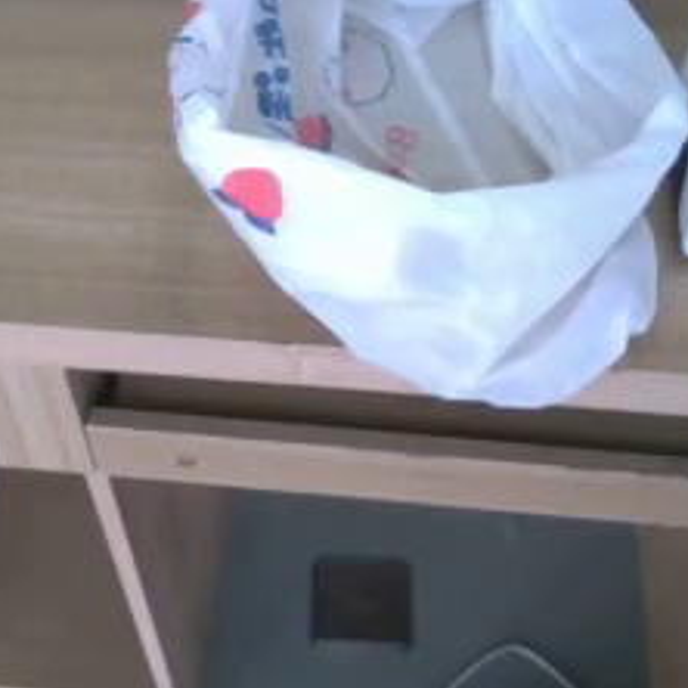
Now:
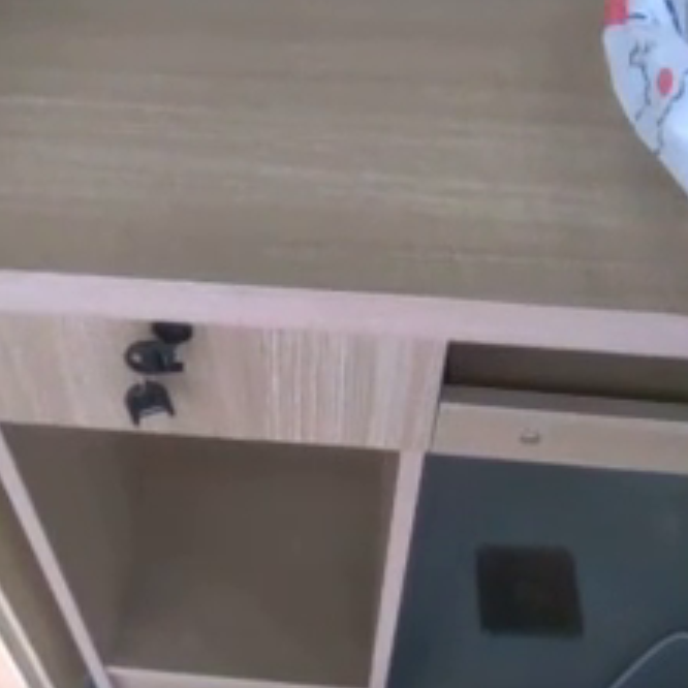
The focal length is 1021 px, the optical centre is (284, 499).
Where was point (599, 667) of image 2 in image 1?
[422, 680]
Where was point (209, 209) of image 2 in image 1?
out of view
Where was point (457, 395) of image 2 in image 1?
[106, 417]
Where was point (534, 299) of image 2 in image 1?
[113, 325]
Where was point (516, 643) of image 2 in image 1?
[341, 654]
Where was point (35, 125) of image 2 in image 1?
out of view
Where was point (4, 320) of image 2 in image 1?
out of view
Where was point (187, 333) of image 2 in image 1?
out of view
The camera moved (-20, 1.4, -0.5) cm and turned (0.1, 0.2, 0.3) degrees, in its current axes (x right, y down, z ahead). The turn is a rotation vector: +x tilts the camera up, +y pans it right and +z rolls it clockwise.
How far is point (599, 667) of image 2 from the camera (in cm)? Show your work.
Match in image 1: (422, 680)
Lens distortion: small
Corrected for the turn = (422, 680) rotated by (-0.1, -0.2, -0.3) degrees = (419, 681)
Parallax in x = 419 − 599 = -180 px
Pixels from centre = 419 − 284 = 135 px
Depth = (focal length × move right − pixels from centre × move ahead) / parallax = (1021 × (-20) − 135 × (-0.5)) / (-180) = (-20420 − (-67.5)) / (-180) = -20352.5 / (-180) = 113.1 cm
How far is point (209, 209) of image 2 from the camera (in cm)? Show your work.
Match in image 1: out of view, so can't triangulate
Estimated depth ≈ 51.3 cm
